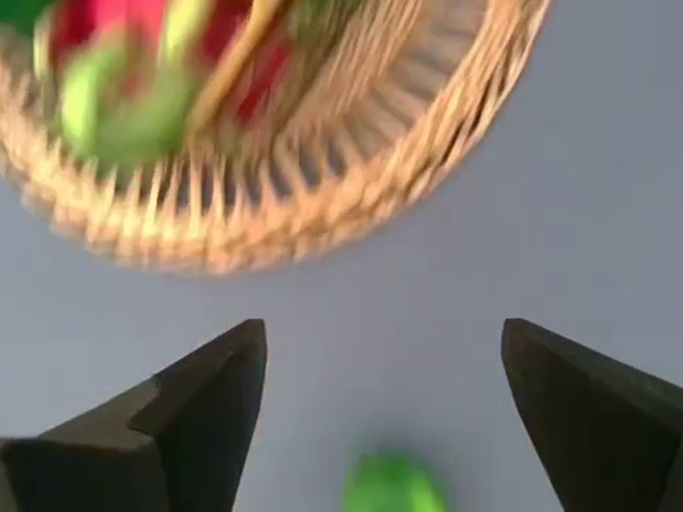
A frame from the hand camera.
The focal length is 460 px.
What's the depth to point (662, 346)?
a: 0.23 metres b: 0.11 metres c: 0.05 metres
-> a
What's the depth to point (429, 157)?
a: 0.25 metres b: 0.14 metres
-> a
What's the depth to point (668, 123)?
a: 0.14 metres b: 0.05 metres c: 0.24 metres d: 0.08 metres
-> c
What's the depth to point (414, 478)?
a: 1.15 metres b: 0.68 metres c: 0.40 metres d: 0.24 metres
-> d
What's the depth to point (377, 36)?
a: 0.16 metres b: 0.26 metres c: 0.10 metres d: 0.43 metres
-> b
